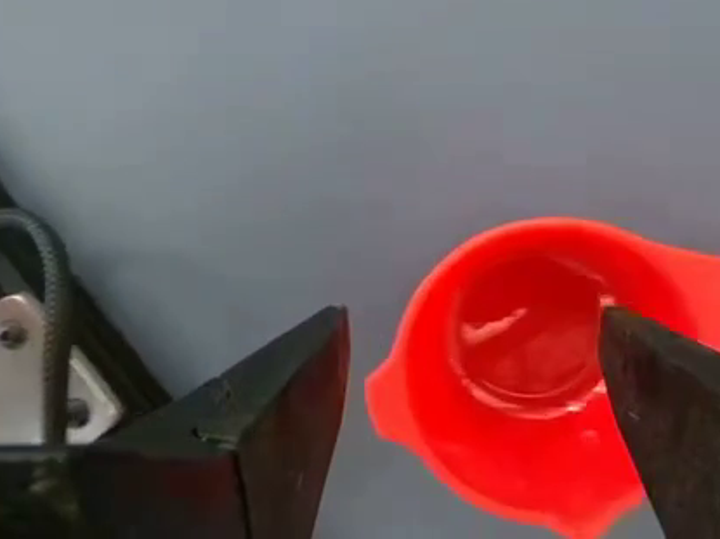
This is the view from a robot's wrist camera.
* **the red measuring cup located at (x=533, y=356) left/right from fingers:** Right 1.0in.
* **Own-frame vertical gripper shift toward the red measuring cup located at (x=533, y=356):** Down.
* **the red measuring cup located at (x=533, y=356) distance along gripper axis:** 2.4in.
